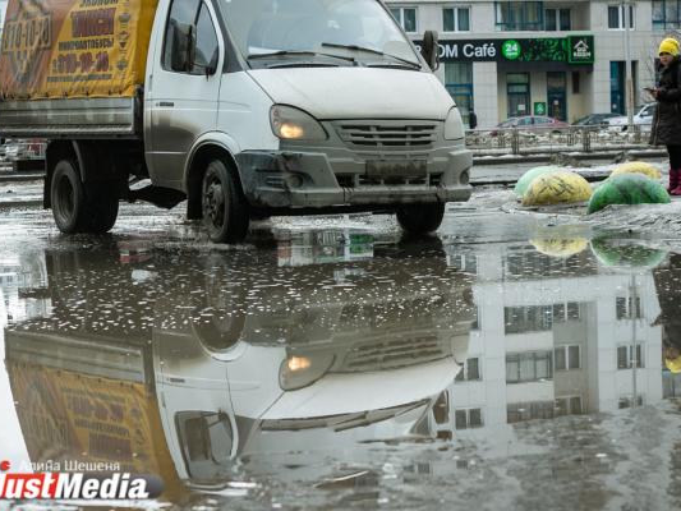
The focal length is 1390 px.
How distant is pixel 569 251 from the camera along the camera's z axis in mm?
10054

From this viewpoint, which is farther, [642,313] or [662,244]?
[662,244]

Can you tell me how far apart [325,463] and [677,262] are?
5.30 meters

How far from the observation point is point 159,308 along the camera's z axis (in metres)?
7.71

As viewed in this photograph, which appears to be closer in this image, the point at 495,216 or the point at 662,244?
the point at 662,244

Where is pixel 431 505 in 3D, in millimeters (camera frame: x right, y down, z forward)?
(243, 668, 3733)

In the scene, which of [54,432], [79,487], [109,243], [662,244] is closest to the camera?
[79,487]

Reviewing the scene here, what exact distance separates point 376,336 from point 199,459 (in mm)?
2302

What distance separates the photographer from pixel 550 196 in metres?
15.4

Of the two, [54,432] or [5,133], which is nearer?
[54,432]

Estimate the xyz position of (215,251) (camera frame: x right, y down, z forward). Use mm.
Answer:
(-1001, -36, 11148)

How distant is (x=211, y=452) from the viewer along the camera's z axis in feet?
14.4

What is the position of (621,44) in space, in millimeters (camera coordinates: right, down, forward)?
(14345, -10792, 71315)

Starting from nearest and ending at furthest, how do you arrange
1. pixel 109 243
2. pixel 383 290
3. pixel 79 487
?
pixel 79 487, pixel 383 290, pixel 109 243

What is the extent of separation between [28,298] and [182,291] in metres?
0.91

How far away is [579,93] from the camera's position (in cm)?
7261

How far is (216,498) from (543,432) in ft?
3.96

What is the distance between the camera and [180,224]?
50.0 feet

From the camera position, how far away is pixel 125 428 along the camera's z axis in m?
4.82

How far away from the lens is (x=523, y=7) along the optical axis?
70.9m

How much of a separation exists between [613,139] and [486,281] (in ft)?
102

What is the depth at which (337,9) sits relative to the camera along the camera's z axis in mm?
11766

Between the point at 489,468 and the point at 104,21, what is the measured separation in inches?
372
